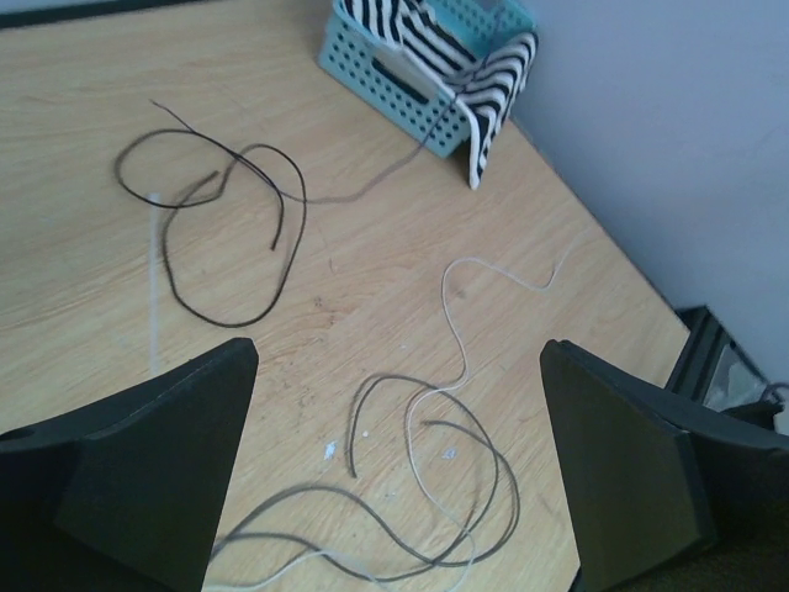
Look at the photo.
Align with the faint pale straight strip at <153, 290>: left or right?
Left
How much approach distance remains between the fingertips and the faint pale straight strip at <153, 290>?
16.5 centimeters
